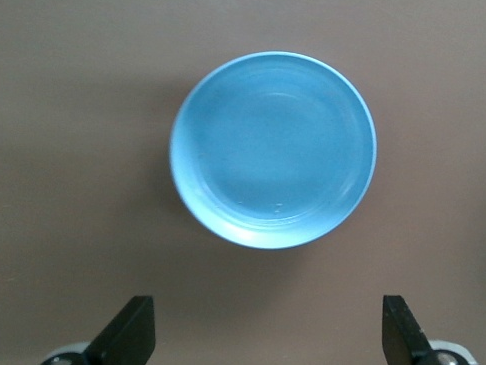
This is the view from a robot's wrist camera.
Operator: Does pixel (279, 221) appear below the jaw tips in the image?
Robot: no
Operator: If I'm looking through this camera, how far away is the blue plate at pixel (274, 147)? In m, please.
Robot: approx. 0.391 metres
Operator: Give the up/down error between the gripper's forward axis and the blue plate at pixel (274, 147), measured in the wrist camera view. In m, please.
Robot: 0.052 metres up
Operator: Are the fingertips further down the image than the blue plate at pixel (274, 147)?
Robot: yes
